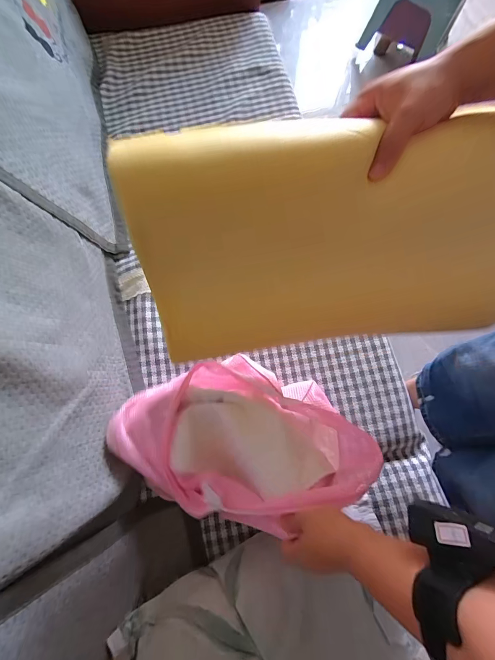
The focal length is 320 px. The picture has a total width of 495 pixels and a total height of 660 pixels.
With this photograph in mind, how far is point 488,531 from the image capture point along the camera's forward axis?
240mm

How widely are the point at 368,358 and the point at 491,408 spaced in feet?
0.717

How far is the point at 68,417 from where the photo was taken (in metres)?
0.452

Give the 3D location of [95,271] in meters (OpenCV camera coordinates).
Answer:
(-0.291, -0.111, 0.609)

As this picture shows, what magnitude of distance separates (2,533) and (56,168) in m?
0.552

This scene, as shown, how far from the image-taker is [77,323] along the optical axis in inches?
20.56

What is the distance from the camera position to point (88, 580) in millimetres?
393

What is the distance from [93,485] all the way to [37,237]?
0.379m

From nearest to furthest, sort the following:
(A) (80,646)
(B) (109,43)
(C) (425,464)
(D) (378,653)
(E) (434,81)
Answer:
1. (E) (434,81)
2. (A) (80,646)
3. (D) (378,653)
4. (C) (425,464)
5. (B) (109,43)

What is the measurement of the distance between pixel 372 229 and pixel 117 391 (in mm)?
490

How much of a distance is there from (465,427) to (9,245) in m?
0.858

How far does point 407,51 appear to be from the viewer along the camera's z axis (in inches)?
56.89

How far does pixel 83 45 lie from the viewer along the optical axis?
803 millimetres

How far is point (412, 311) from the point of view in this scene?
0.441m

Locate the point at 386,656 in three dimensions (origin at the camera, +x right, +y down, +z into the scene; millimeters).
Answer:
(188, 442, 433)

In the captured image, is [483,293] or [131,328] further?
[131,328]

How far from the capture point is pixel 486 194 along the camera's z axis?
35.7cm

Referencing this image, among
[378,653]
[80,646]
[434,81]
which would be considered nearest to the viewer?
[434,81]

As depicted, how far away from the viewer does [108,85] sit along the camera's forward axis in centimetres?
83.3

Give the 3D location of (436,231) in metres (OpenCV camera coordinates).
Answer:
(0.225, -0.118, 0.381)

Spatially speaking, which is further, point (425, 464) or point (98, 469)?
point (425, 464)

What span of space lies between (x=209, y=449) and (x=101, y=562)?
192 millimetres

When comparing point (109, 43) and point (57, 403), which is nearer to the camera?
point (57, 403)
